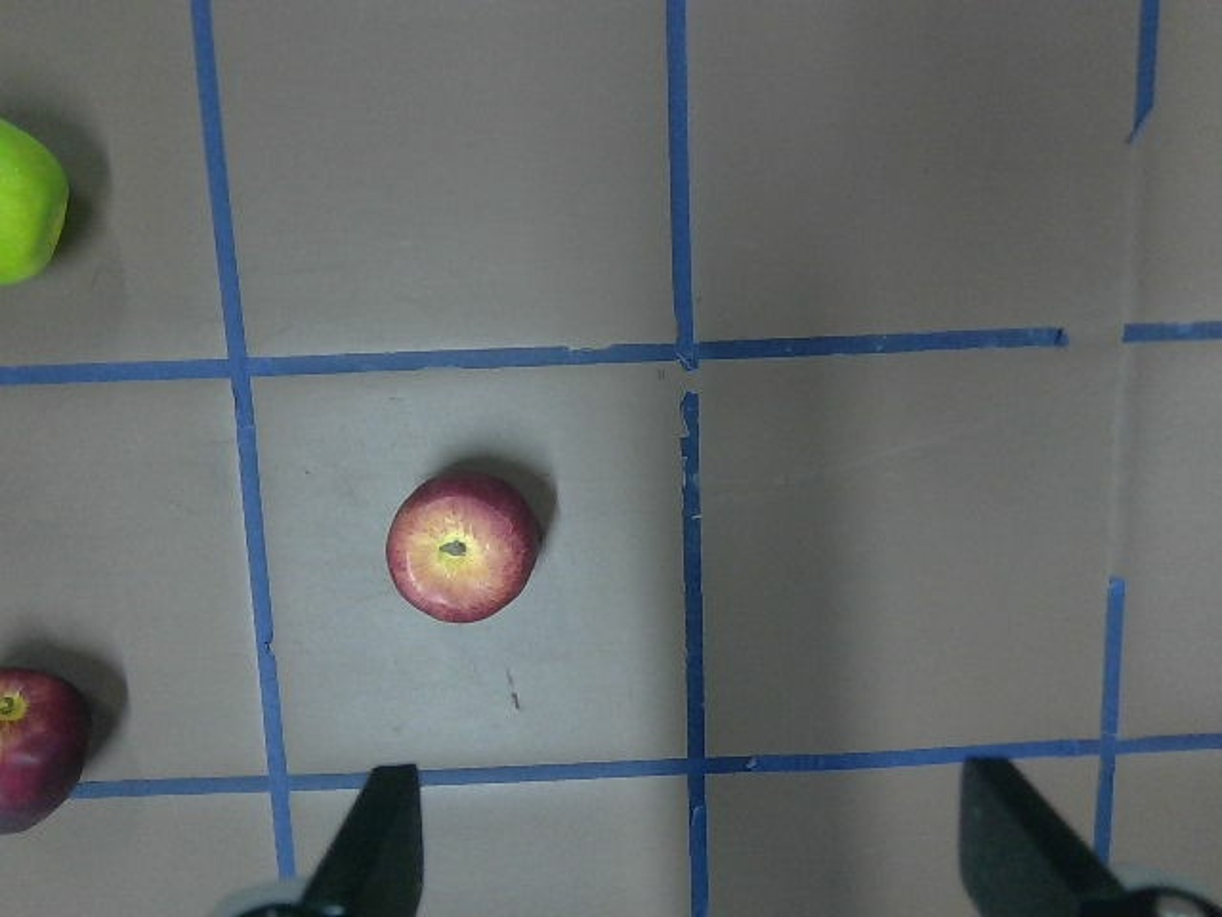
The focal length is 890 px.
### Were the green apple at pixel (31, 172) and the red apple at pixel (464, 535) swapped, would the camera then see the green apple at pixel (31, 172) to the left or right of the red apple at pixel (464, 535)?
right

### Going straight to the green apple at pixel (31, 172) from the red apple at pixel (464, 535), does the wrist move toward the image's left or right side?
left

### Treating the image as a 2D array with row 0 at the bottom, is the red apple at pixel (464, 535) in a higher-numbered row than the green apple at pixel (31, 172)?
no

